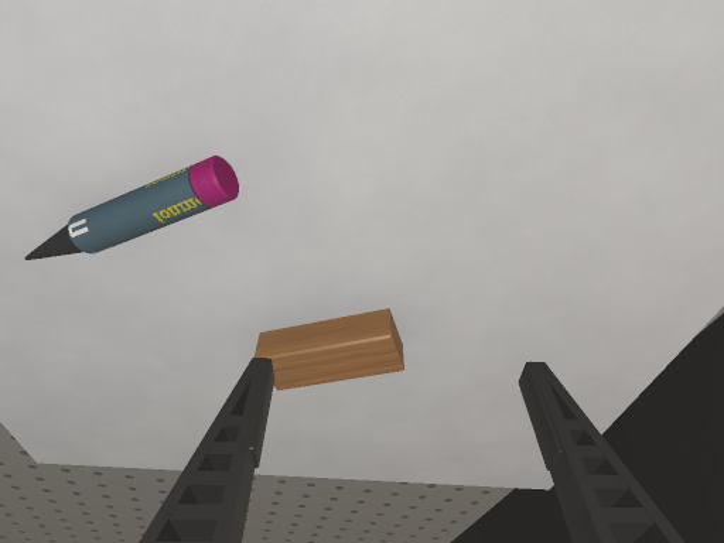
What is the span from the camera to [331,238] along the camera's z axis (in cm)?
19.7

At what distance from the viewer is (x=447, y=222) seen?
191 mm

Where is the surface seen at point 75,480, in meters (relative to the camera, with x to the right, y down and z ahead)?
(-0.242, 0.177, 0.377)

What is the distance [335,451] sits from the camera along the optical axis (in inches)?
13.20

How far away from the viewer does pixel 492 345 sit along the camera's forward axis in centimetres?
24.7

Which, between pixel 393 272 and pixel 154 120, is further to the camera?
pixel 393 272

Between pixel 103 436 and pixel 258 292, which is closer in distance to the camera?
pixel 258 292

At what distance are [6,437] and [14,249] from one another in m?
0.21

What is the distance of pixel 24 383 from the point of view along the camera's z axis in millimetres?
278

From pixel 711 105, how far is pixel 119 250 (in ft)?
0.80

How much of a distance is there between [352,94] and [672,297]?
0.18m

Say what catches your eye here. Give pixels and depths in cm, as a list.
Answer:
- marker (144,209): 16.8 cm
- block (333,349): 22.0 cm

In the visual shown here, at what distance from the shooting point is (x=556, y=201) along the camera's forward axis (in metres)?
0.18

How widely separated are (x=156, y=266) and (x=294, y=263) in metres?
0.07

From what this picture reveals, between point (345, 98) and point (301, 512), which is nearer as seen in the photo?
point (345, 98)

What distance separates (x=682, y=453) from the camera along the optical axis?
22.85 inches

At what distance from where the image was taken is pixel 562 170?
0.17 m

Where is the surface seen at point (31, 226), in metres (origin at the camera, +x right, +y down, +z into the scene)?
(-0.144, -0.019, 0.195)
